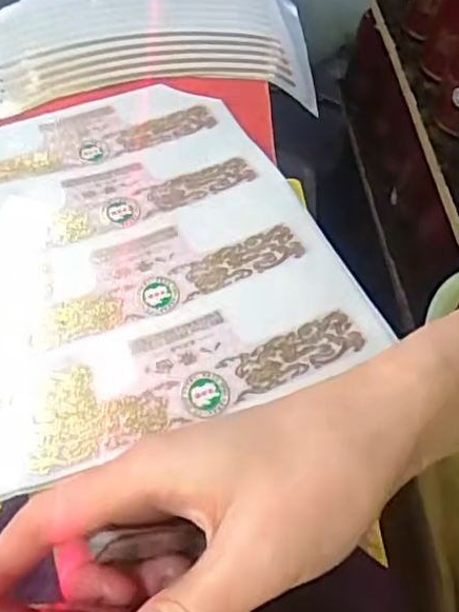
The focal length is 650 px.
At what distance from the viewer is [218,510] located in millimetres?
209

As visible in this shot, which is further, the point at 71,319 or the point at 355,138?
the point at 355,138

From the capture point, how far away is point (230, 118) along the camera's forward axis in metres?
0.479

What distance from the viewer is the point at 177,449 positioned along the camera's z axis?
22.1 centimetres

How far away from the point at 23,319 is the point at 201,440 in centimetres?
18.6

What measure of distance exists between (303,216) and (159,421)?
161mm

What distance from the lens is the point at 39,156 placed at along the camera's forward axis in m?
0.448

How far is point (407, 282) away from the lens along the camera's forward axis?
0.900 meters

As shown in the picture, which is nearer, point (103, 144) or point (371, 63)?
point (103, 144)

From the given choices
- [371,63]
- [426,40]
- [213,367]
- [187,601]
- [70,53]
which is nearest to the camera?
[187,601]

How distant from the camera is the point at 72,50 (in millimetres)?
516

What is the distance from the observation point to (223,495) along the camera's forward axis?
0.208m

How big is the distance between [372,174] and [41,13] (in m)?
0.644

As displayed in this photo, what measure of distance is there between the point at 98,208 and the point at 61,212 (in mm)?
25

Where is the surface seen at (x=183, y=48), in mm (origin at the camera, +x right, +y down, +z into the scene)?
(-38, -213, 523)

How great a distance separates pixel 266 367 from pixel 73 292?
120mm

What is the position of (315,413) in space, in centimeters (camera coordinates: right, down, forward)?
(2.8, 3.5, 22.3)

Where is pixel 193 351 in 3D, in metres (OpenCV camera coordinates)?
(-0.020, 0.024, 0.365)

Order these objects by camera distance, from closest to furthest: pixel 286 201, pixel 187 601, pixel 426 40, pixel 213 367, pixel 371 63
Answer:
pixel 187 601
pixel 213 367
pixel 286 201
pixel 426 40
pixel 371 63

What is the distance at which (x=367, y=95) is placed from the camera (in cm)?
105.4

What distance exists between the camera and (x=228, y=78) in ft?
1.666

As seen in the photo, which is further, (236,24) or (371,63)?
(371,63)

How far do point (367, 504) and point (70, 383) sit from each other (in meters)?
0.192
